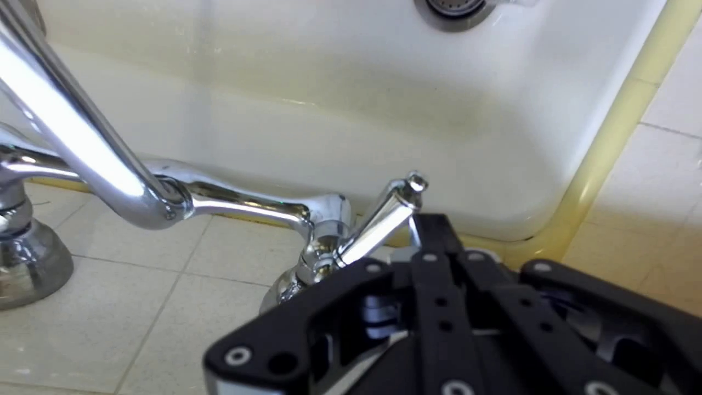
Between the point at <240, 352> and the point at <212, 258>, the one that comes first in depth is the point at <240, 352>.
In camera coordinates, the point at <324, 147> has a depth of 502 mm.
Comparing the point at <60, 33> with the point at <548, 337>, the object at greater depth is the point at <60, 33>.
The estimated depth of the point at <443, 157> from the camera is 540 mm.
Along the camera's viewing axis, the point at <408, 49> is 503 mm out.
Between the point at <408, 49> and the point at <548, 337>, the distance is 472 mm.
